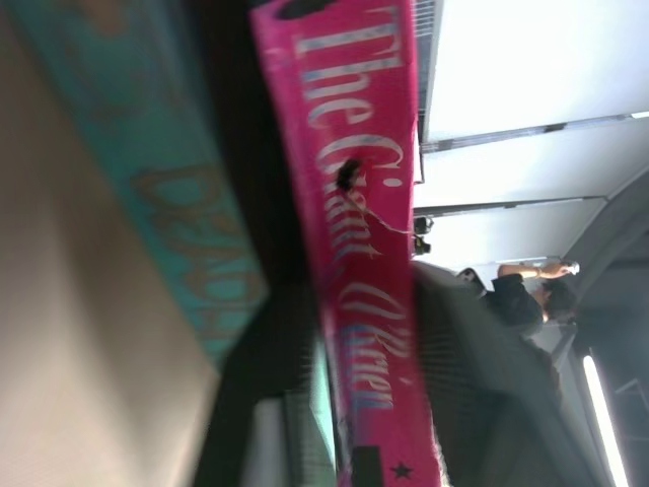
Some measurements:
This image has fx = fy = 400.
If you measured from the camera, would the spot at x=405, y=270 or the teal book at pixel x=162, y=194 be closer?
Closer: the spot at x=405, y=270

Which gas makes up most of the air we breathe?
Nitrogen

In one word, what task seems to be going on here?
Grasping

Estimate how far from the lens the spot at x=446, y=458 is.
About 7.5 cm.

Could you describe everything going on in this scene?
A bright pink book spine with pale lettering fills the middle of the view, with a blurry teal one beside it and dark shapes around the lower part. In the background, a person in dark clothing has an arm raised, and the room has pale panels and a bright strip light. The picture looks tilted and quite blurry.

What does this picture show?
It shows a tilted, blurry close-up of a pink book spine next to a teal one, with a person and a bright light in the background.

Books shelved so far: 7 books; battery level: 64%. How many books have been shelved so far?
7 books have been shelved so far.

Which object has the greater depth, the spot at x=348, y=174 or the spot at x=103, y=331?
The spot at x=103, y=331 is further.

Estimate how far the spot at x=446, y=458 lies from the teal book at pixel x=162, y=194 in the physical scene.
Close to 9.3 cm.

